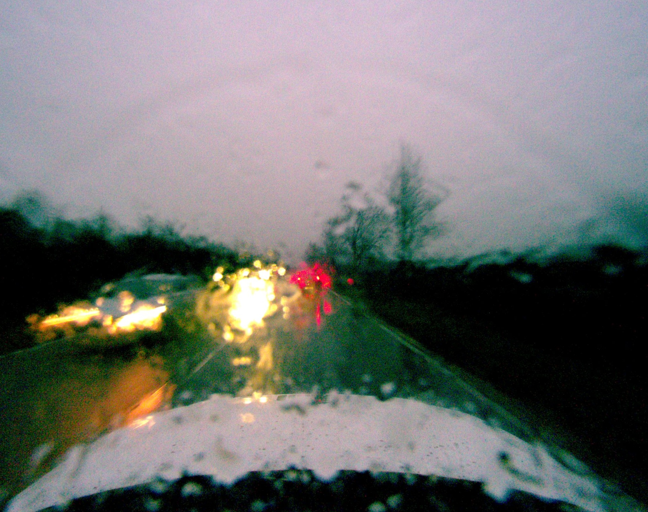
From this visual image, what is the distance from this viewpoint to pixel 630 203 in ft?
22.9

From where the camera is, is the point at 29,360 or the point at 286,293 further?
the point at 286,293

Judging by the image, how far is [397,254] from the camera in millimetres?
21432

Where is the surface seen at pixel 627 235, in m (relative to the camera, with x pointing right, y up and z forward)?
(5.57, 0.37, 6.60)

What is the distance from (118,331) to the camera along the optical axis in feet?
21.0

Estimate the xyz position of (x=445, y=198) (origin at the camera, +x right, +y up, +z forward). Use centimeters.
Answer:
(694, 328, 2003)

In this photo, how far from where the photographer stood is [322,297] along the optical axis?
62.4 ft

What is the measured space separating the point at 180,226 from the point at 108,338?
92.7ft

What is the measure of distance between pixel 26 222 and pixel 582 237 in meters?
18.0

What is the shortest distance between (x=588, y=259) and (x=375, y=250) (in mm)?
23860

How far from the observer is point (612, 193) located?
23.7ft

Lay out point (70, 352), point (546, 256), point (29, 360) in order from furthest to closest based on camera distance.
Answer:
point (546, 256) → point (70, 352) → point (29, 360)

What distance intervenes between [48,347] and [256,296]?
20.7 metres

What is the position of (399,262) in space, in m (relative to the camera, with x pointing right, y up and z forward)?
(4.35, -0.41, 19.99)

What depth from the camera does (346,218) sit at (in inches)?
1405

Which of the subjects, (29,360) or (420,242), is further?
(420,242)

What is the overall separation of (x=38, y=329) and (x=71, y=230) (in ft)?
22.4

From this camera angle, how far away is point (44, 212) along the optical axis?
40.9 ft

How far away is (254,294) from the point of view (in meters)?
27.2

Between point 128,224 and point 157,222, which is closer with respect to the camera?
point 128,224

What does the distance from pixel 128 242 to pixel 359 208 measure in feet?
73.6

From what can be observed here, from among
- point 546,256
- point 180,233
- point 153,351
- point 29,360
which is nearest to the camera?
point 29,360

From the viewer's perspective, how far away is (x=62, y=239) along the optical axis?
43.9 ft
